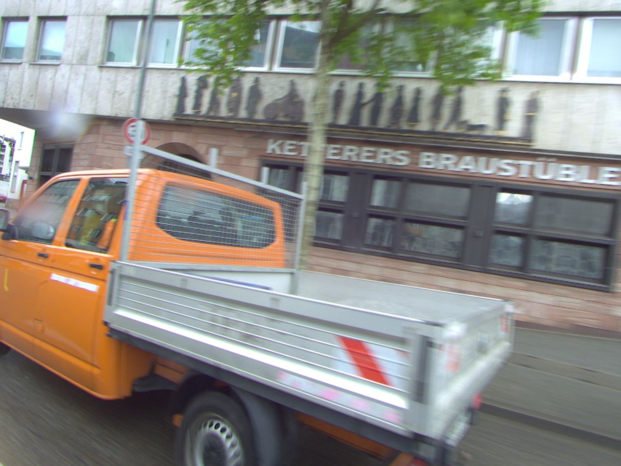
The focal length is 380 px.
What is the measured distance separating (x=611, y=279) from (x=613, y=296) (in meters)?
0.38

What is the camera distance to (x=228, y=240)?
291 centimetres

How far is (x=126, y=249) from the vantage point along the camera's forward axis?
269 cm

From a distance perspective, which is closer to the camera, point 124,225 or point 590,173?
point 124,225

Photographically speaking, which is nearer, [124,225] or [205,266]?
[205,266]

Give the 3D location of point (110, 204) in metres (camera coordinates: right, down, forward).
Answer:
(-1.55, -0.21, 3.09)

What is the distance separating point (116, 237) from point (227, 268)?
1.08 meters

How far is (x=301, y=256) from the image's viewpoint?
382 centimetres

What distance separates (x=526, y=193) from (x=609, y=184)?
1729 millimetres

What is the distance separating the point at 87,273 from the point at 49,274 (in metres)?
0.63

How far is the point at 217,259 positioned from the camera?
2937 mm

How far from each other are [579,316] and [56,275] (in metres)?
9.80

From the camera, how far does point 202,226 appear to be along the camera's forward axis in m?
2.71

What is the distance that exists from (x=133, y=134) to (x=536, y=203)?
9.35 meters

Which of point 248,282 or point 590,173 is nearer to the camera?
point 248,282

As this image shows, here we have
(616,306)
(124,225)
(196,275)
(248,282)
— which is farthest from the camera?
(616,306)

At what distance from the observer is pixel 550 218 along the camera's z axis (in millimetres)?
12939

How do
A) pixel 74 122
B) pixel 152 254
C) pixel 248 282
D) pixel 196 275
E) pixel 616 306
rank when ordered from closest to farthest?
pixel 152 254 → pixel 196 275 → pixel 248 282 → pixel 616 306 → pixel 74 122

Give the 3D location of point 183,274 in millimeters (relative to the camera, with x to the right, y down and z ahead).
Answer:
(-841, 265, 2598)

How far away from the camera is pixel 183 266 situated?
2698mm

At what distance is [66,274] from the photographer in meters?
3.06

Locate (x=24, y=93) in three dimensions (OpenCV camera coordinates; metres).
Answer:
(-9.82, -4.60, 14.04)

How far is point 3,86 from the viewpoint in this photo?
47.2 feet
